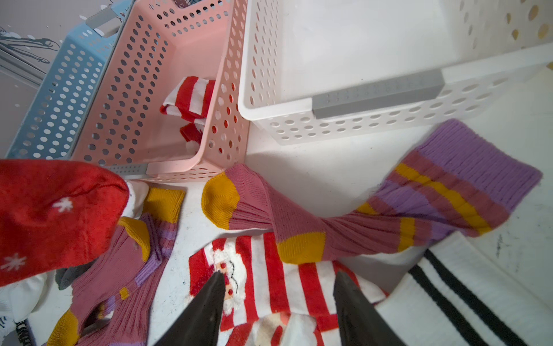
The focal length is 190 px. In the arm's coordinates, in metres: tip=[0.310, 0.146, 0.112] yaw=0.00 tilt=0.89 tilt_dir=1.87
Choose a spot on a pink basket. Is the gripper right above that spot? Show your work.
Pink basket: at (175, 42)
Spot straight below the gripper: (311, 269)
Error right in the image ≈ -0.245 m
Error up in the image ≈ 0.367 m
Image right, in the arm's axes = (cos(yaw), sin(yaw)) = (cos(0.00), sin(0.00)) = (1.000, 0.000)
Image up, in the arm's axes = (-sin(yaw), cos(yaw)) = (0.000, 1.000)
Move = error right · image right + error up · image up = -0.245 · (1.000, 0.000) + 0.367 · (0.000, 1.000) = (-0.245, 0.367) m
Goal = tip + move = (0.310, 0.146) + (-0.245, 0.367) = (0.065, 0.513) m
Distance to move = √((-0.245)² + 0.367²) = 0.441 m
Lined up (within 0.02 m)? 0.441 ≥ 0.02, so no
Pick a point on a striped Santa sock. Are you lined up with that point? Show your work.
Striped Santa sock: at (269, 286)
Spot straight below the gripper: (311, 269)
Error right in the image ≈ -0.039 m
Error up in the image ≈ -0.014 m
Image right, in the arm's axes = (cos(yaw), sin(yaw)) = (cos(0.00), sin(0.00)) = (1.000, 0.000)
Image up, in the arm's axes = (-sin(yaw), cos(yaw)) = (0.000, 1.000)
Move = error right · image right + error up · image up = -0.039 · (1.000, 0.000) + (-0.014) · (0.000, 1.000) = (-0.039, -0.014) m
Goal = tip + move = (0.310, 0.146) + (-0.039, -0.014) = (0.271, 0.132) m
Distance to move = √((-0.039)² + (-0.014)²) = 0.041 m
Lined up (within 0.02 m)? 0.041 ≥ 0.02, so no
